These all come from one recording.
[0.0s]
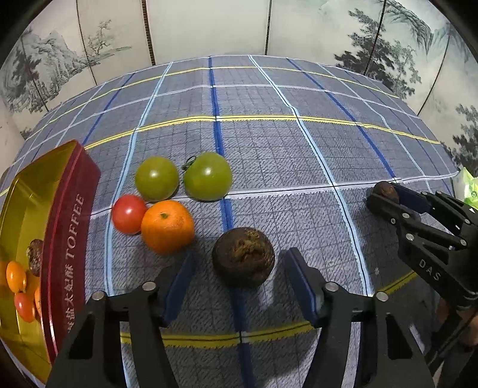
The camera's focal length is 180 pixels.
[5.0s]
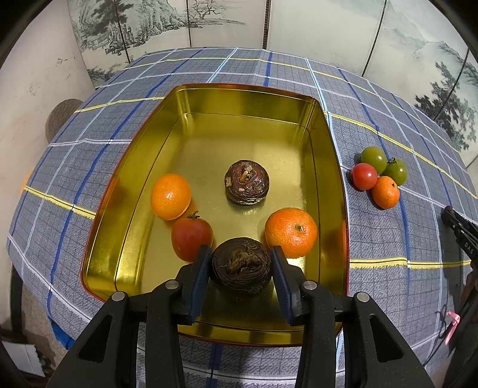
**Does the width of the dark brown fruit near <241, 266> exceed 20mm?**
Yep

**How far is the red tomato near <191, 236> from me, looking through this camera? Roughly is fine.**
Somewhere near 123mm.

